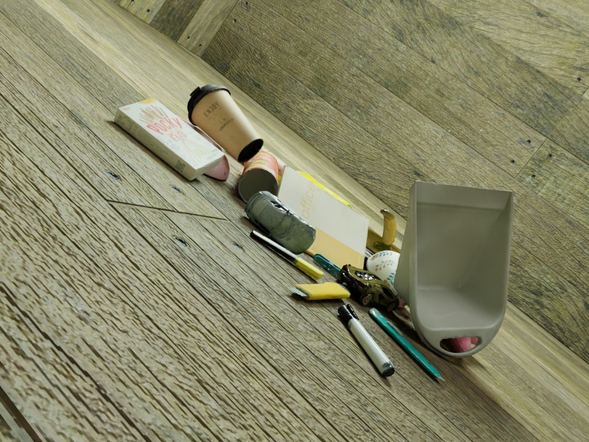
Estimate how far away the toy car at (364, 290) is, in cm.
94.2
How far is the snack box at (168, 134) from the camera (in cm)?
89.0
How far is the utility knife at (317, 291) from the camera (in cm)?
77.3
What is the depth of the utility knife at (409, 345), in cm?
83.4
